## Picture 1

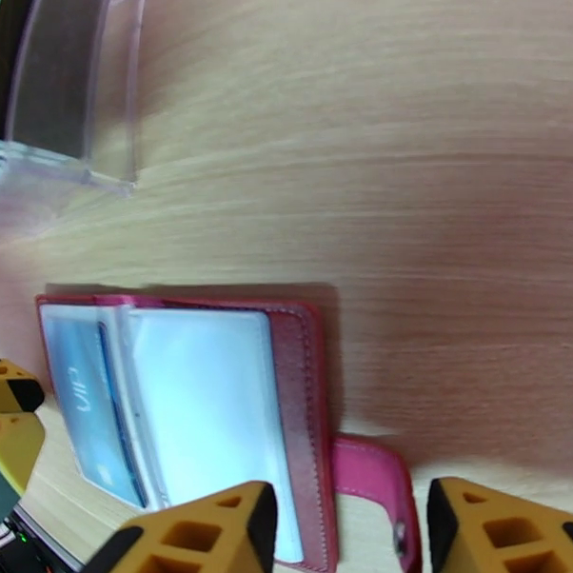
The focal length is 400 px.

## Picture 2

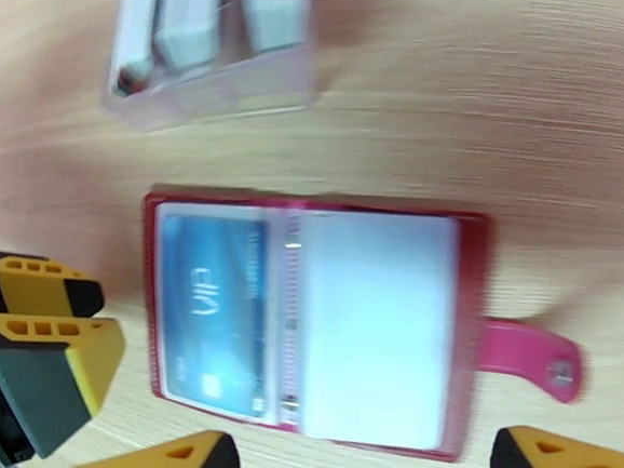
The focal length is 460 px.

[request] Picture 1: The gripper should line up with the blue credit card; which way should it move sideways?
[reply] left
